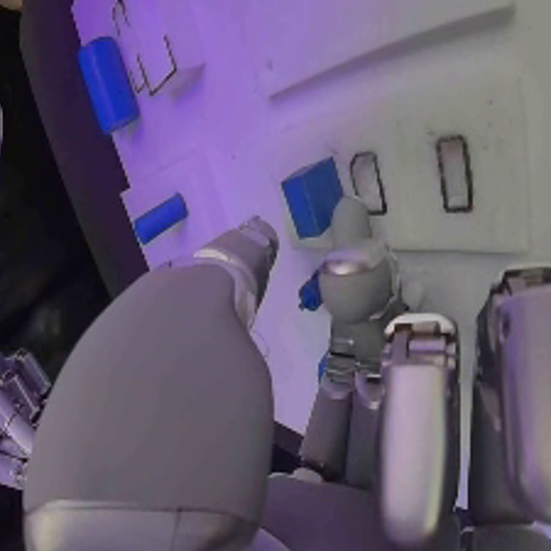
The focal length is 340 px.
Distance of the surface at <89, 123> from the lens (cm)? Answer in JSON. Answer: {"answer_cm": 32.5}
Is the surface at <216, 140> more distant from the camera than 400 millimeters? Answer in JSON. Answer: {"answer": false}
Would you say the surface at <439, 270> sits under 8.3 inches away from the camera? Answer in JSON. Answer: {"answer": true}
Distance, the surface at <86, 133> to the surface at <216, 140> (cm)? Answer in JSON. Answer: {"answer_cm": 23.9}
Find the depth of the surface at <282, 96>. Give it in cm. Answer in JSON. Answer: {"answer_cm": 15.3}
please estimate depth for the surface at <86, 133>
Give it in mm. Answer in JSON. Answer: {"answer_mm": 337}
